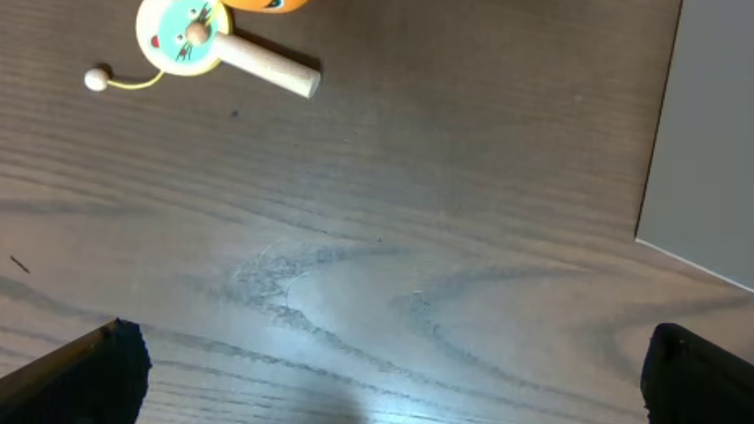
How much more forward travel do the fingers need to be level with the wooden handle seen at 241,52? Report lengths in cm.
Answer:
20.4 centimeters ahead.
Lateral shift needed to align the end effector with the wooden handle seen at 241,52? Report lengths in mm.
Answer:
Estimate: 77 millimeters to the left.
